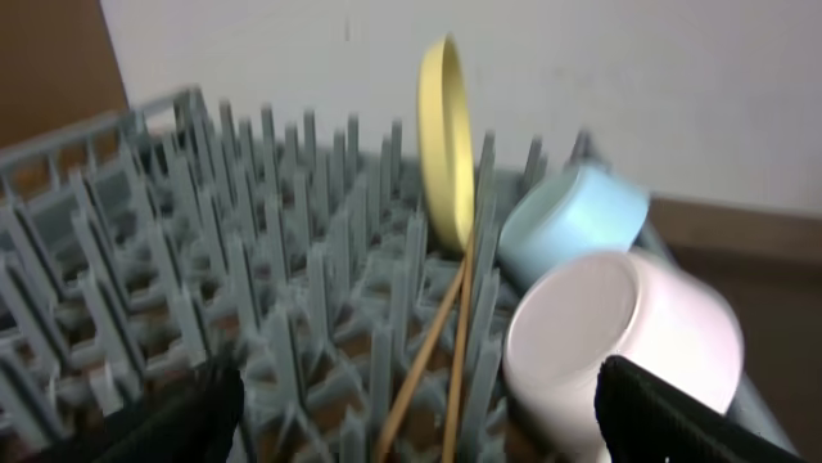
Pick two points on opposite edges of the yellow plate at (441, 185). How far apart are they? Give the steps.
Actual size ≈ 16.0 cm
Edges: (436, 45), (454, 250)
Apparent size = sqrt((454 - 436)^2 + (250 - 45)^2) = 206 px
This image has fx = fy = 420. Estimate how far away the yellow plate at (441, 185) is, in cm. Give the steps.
Distance = focal length * actual size / apparent size = 420 * 16.0 / 206 = 32.6 cm
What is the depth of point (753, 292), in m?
0.404
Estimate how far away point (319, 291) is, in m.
0.269
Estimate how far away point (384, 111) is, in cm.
58.2
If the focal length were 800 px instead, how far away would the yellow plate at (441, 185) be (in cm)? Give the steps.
Distance = focal length * actual size / apparent size = 800 * 16.0 / 206 = 62.1 cm
